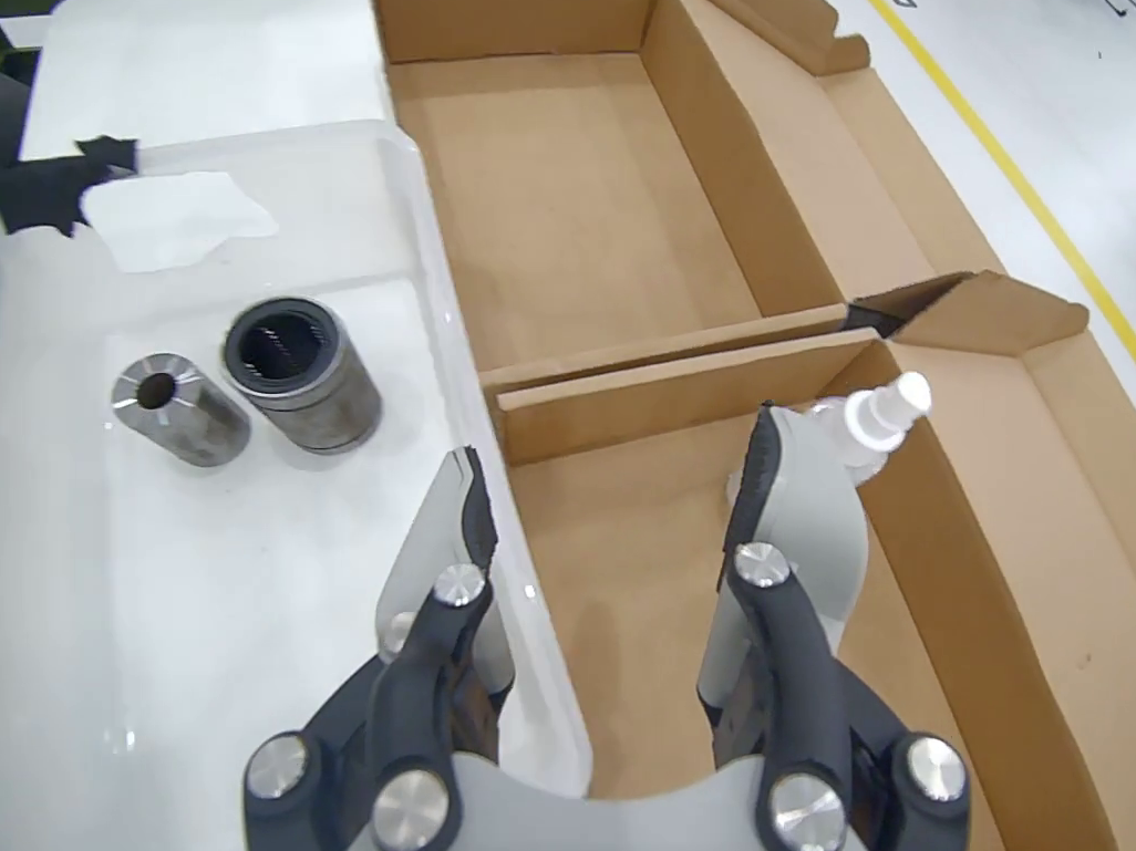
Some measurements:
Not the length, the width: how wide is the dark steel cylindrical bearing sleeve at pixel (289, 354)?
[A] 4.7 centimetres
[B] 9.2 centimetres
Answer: A
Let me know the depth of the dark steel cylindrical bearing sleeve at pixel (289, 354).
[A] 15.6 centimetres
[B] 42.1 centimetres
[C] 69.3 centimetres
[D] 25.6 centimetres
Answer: D
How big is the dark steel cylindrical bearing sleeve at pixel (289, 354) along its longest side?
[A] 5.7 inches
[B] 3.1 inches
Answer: B
